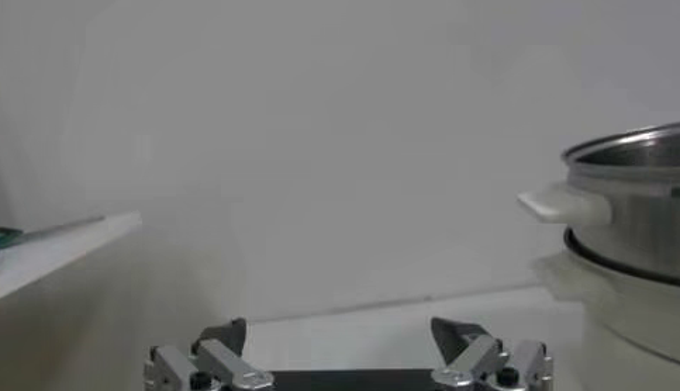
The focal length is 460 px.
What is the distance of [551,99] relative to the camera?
2.126 ft

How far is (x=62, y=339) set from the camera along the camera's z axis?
73.4 centimetres

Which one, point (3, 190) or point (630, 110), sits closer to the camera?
point (630, 110)

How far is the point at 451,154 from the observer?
664 mm

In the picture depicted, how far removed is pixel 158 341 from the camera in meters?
0.729

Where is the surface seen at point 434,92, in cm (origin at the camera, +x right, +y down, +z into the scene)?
(12.9, -14.1, 65.2)

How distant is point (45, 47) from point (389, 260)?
1.945 feet

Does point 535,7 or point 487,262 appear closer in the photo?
point 535,7

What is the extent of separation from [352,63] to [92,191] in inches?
17.17

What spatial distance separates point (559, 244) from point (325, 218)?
33.9cm

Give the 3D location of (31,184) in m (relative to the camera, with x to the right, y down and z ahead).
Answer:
(-0.479, -0.017, 0.691)

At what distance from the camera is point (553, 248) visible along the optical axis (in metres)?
0.679

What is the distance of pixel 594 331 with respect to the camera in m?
0.376

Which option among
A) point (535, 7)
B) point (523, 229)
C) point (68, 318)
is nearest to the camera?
point (535, 7)

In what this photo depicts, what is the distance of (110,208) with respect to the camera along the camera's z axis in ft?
2.270

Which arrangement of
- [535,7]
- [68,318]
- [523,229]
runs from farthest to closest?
1. [68,318]
2. [523,229]
3. [535,7]

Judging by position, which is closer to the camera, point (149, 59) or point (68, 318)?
point (149, 59)

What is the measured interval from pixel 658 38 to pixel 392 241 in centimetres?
43.8

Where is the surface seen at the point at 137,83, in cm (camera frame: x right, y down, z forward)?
(-29.4, -16.2, 66.1)

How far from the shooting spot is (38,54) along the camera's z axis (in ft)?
2.161

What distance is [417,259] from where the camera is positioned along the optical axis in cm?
69.0

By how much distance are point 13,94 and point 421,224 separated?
638 mm

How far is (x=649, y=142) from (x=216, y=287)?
1.920 ft
